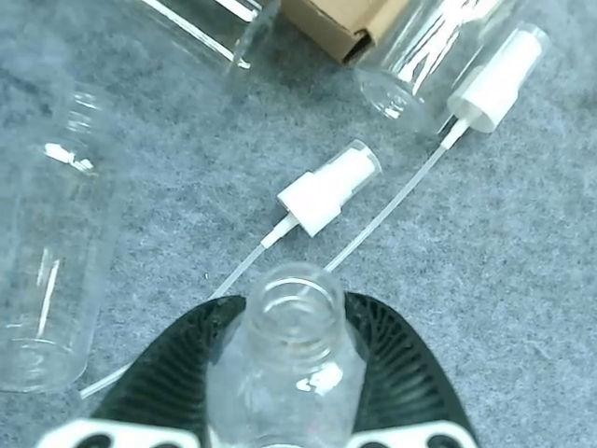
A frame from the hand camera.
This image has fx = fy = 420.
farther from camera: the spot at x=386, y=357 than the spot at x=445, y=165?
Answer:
No.
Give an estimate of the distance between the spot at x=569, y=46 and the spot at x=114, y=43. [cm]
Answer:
19.4
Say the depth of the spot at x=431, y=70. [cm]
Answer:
18.1
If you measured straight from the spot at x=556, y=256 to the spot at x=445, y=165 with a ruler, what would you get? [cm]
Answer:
7.1
